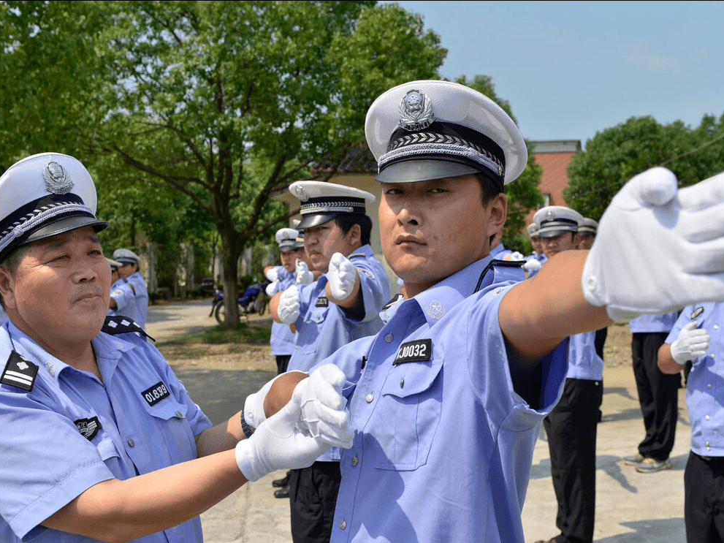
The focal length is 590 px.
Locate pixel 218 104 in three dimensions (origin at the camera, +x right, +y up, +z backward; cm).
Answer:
(-314, 365, -1290)

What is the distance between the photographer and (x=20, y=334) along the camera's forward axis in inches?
68.9

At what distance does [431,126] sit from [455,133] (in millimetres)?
76

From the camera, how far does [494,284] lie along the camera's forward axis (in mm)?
1470

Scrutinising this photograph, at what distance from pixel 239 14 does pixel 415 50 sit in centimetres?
442

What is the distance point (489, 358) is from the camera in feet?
4.23

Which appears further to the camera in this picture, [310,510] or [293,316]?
[293,316]

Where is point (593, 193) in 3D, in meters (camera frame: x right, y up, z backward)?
(9.59, 3.24, -24.66)

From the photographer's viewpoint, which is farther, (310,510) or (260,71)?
(260,71)

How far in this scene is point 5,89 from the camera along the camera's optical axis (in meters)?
7.33

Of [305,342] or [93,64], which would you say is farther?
[93,64]

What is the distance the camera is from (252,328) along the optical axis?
17.0 meters

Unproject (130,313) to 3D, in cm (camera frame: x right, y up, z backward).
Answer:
(-332, -61, -847)

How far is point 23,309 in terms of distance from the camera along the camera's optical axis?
5.68 ft

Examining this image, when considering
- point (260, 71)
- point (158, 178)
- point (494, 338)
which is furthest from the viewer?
point (158, 178)

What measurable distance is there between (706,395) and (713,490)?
1.52 feet

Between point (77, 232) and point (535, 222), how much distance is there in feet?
16.3

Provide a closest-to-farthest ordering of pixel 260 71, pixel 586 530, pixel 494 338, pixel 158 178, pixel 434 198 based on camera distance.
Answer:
pixel 494 338, pixel 434 198, pixel 586 530, pixel 260 71, pixel 158 178

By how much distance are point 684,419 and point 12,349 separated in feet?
25.2

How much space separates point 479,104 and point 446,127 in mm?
113

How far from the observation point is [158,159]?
14837 millimetres

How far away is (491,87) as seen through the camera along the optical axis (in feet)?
82.1

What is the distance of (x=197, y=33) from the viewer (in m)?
13.2
